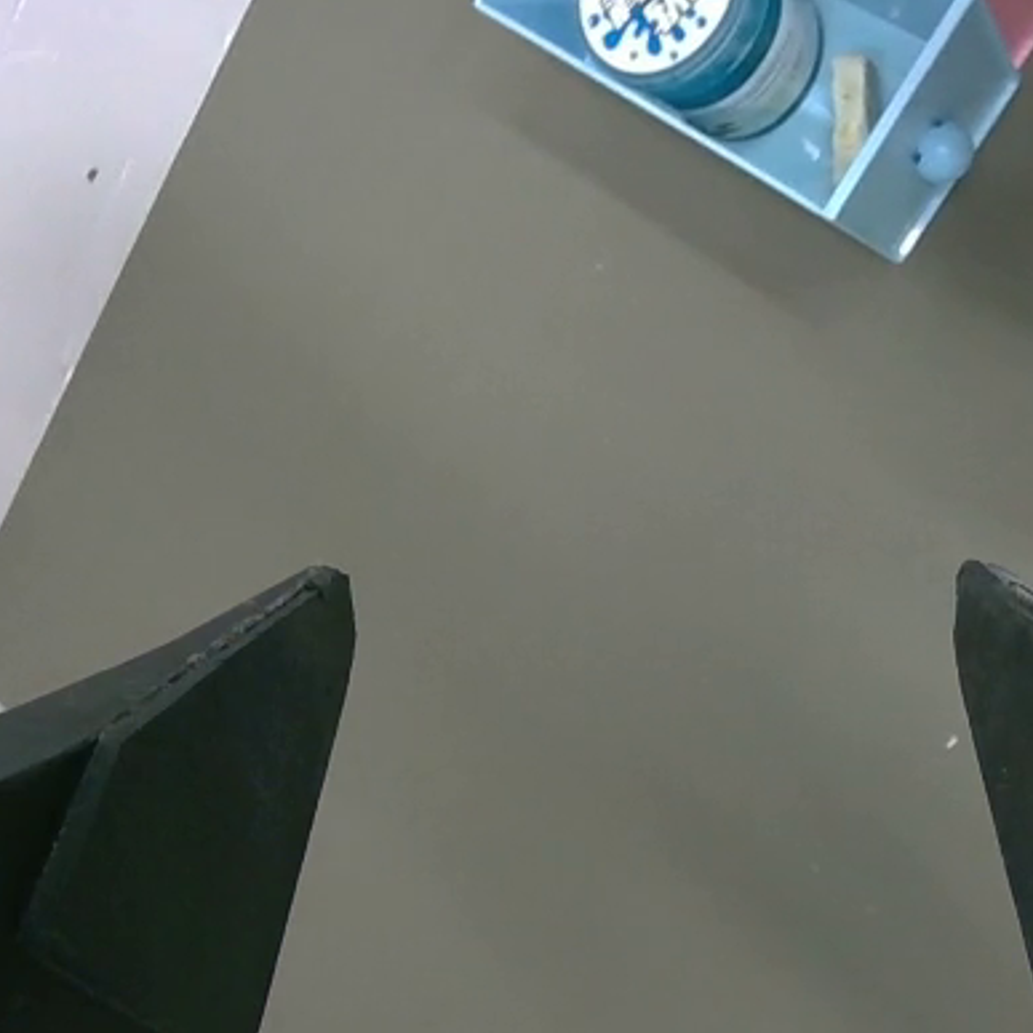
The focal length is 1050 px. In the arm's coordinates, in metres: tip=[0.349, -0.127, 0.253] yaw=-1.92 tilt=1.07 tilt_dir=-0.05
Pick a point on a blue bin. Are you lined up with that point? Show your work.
Blue bin: at (951, 81)
Where the gripper would land if it went straight down: (978, 591)
Gap right in the picture ~ 0.011 m (measured parallel to the ground, though from here the point appears left of the landing spot)
Gap up in the picture ~ 0.151 m
Picture right, in the arm's axes = (cos(yaw), sin(yaw)) = (cos(-1.92), sin(-1.92)) = (-0.342, -0.940)
Picture up, in the arm's axes = (-sin(yaw), cos(yaw)) = (0.940, -0.342)
Move = gap right * picture right + gap up * picture up = 0.011 * (-0.342, -0.940) + 0.151 * (0.940, -0.342) = (0.138, -0.062) m
New position = tip + move = (0.349, -0.127) + (0.138, -0.062) = (0.487, -0.189) m
Length of the move = sqrt(0.138**2 + (-0.062)**2) = 0.151 m
Lined up (within 0.02 m)? 0.151 >= 0.02, so no
